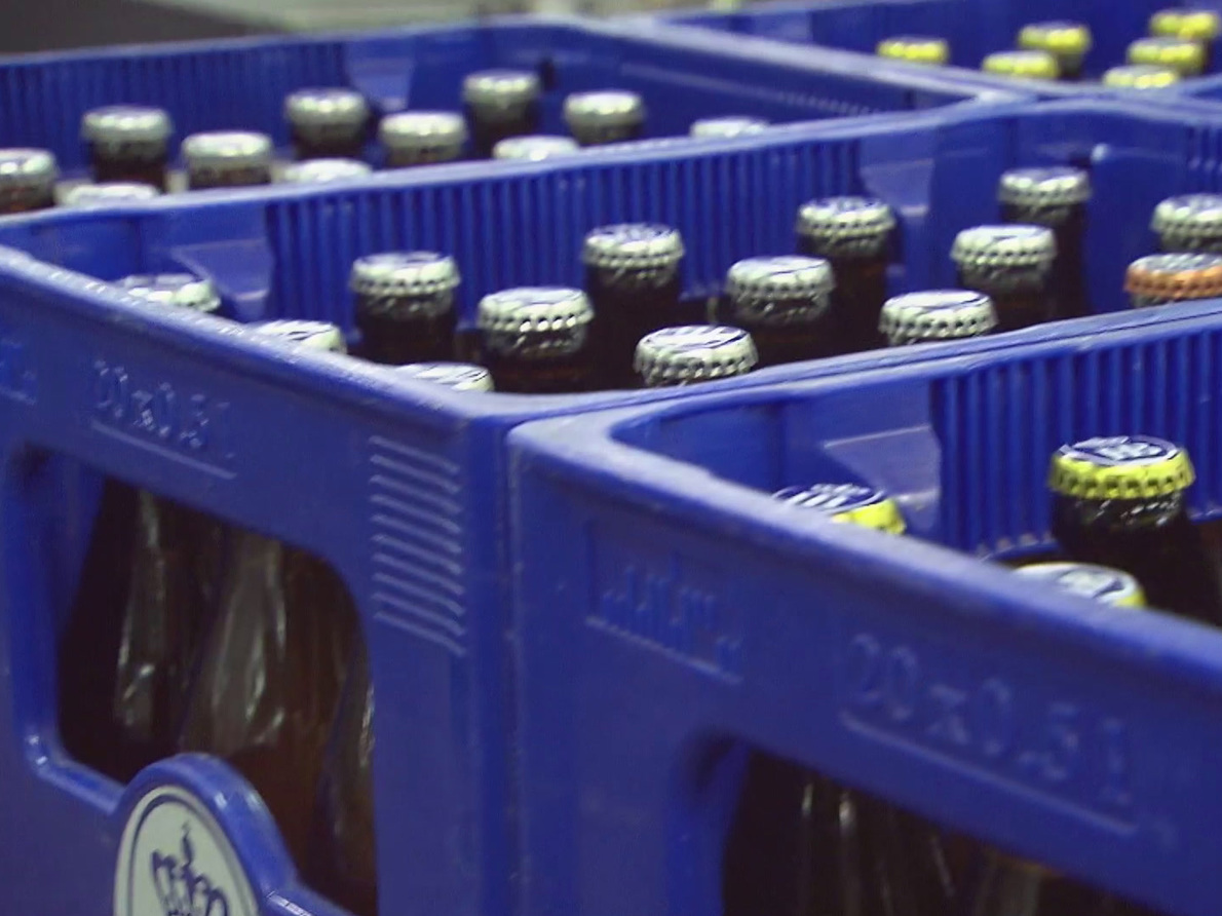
What's the distance to the silver bottle cap @ 694,353 from the camera position?
Options: 299.0 cm | 205.4 cm | 96.9 cm | 141.1 cm
96.9 cm

What's the physical length of the silver bottle cap @ 694,353?
Options: 1.6 cm | 0.8 cm | 0.4 cm | 3.3 cm
3.3 cm

